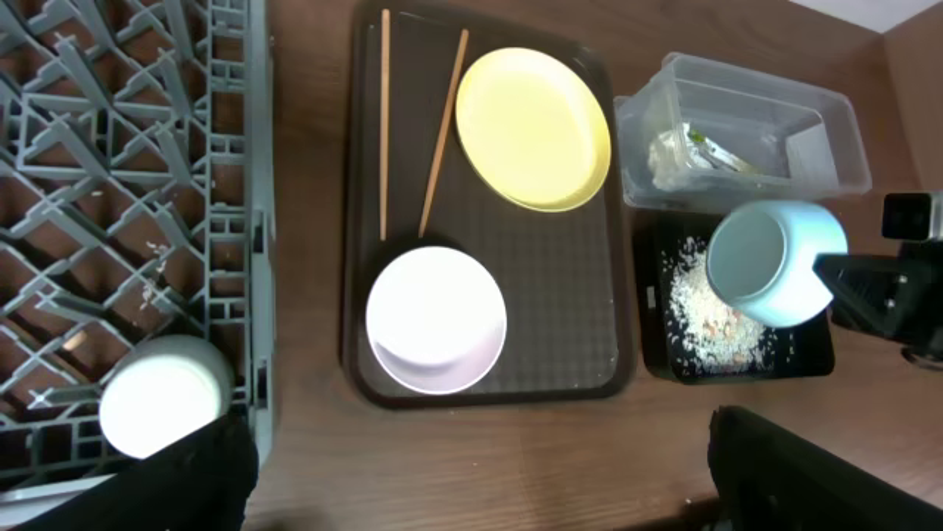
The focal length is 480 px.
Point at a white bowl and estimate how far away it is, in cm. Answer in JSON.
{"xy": [436, 316], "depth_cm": 43.1}
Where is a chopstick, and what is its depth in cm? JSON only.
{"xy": [463, 42], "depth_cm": 50.7}
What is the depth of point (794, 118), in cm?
64.1
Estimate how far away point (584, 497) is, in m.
0.46
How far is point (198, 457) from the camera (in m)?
0.08
